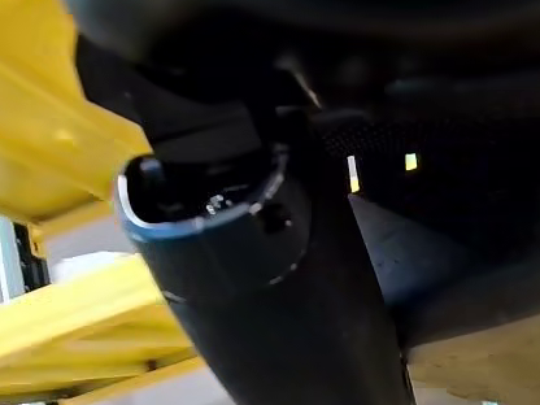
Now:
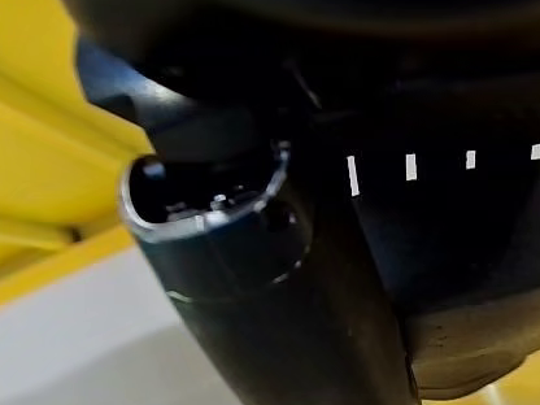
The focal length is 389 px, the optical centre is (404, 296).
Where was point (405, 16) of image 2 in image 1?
on the gripper
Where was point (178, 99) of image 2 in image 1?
on the gripper
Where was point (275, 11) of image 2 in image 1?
on the gripper
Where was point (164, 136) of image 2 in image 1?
on the gripper
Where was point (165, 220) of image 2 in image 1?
on the gripper
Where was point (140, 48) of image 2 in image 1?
on the gripper
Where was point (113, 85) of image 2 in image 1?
on the gripper
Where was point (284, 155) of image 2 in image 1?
on the gripper
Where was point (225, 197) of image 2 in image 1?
on the gripper
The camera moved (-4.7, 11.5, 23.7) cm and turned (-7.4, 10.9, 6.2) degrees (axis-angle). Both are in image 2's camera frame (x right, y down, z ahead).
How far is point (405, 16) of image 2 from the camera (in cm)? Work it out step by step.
Same point in image 1: it moves with the camera, so can't triangulate
Depth by eye ≈ 4.0 cm
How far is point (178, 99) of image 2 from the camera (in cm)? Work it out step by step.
Same point in image 1: it moves with the camera, so can't triangulate
Depth by eye ≈ 4.7 cm
